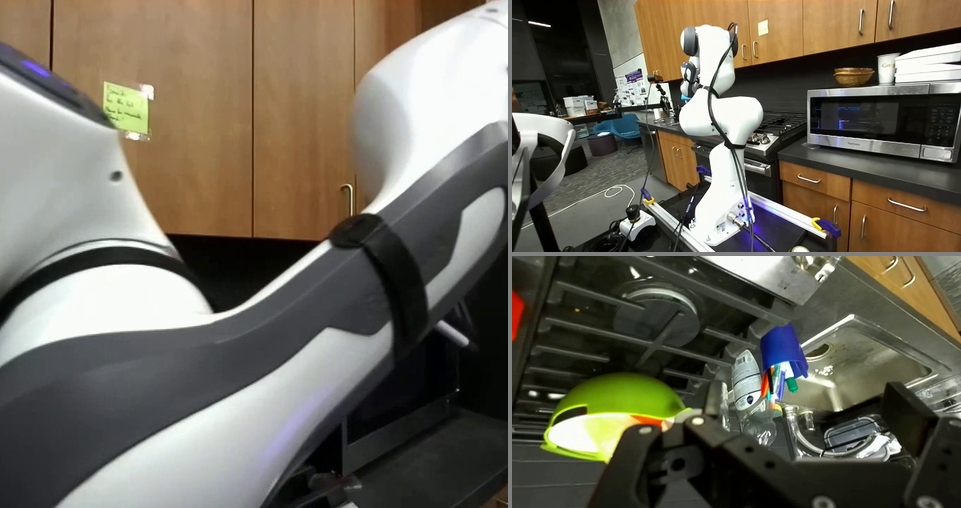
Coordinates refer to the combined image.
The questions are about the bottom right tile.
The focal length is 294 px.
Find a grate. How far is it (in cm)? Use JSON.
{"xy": [594, 331], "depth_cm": 33.3}
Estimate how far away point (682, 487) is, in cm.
76.5
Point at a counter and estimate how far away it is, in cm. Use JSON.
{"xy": [838, 296], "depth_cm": 49.8}
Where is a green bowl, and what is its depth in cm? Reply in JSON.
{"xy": [625, 392], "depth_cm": 36.3}
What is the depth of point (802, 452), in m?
0.885
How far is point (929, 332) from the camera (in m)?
0.668
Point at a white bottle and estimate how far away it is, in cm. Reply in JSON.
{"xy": [746, 376], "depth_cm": 54.8}
